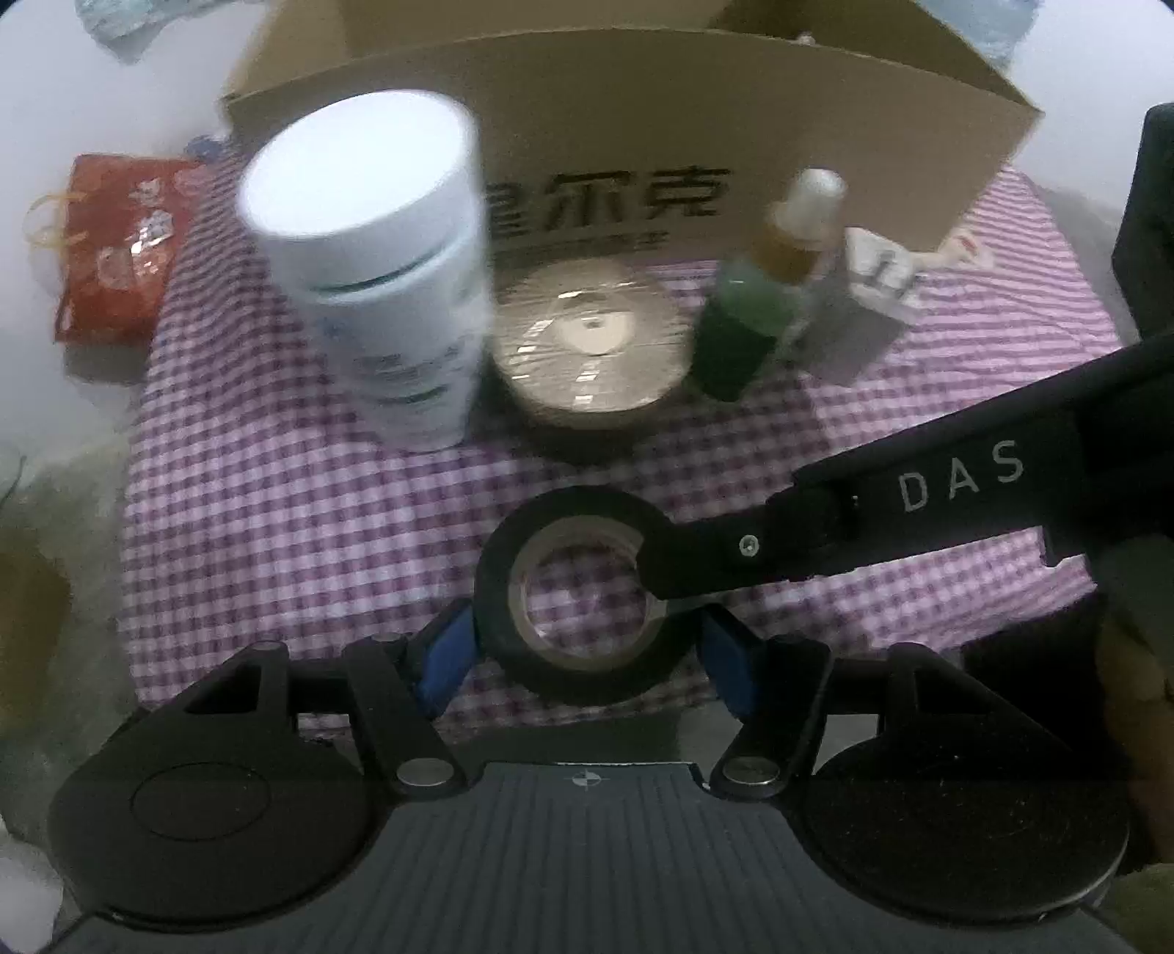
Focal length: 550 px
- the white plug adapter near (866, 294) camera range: 15.8 cm
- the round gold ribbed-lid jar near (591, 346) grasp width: 5.6 cm
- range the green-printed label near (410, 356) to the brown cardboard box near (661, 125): 10.1 cm
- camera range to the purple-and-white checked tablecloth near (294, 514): 16.5 cm
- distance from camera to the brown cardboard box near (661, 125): 13.8 cm
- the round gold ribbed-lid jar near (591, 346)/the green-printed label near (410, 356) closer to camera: The green-printed label
